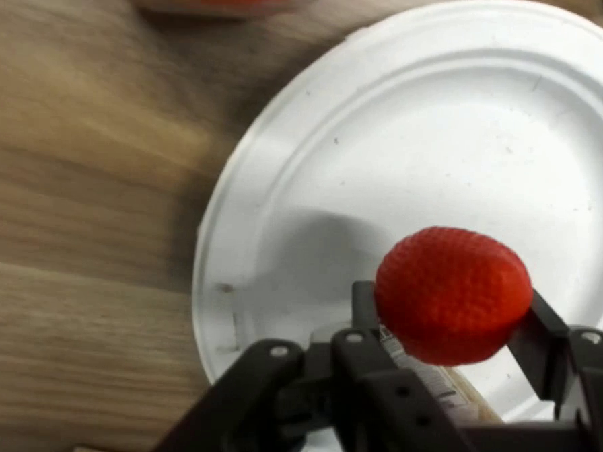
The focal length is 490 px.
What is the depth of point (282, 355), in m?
0.115
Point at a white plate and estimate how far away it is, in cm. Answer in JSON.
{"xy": [478, 120], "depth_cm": 19.8}
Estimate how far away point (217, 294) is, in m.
0.174
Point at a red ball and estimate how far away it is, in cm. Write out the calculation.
Pixel: (454, 291)
Edge pixels: (388, 254), (510, 335)
Apparent size = √((510 - 388)² + (335 - 254)²) = 146 px
Real size ≈ 4.2 cm
Depth = focal length · real size / apparent size = 490 · 4.2 / 146 = 14.1 cm
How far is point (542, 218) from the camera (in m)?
0.228
